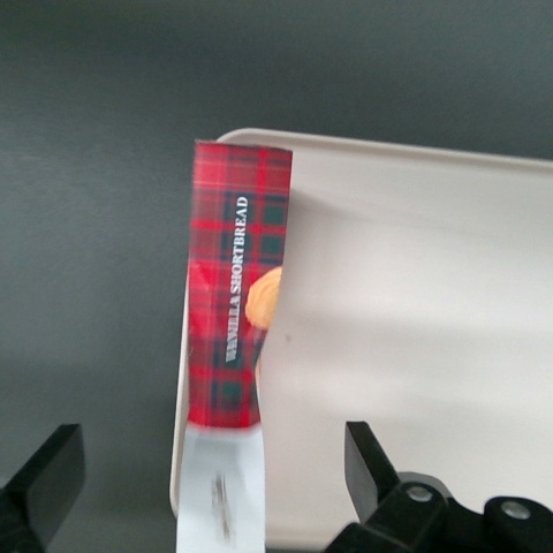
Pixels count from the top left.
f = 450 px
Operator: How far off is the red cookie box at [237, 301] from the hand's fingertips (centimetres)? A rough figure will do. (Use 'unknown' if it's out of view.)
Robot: Around 5 cm
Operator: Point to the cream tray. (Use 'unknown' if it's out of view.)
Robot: [447, 324]
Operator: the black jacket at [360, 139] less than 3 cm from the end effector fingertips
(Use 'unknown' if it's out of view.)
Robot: unknown
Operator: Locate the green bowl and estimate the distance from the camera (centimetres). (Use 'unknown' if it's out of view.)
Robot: unknown
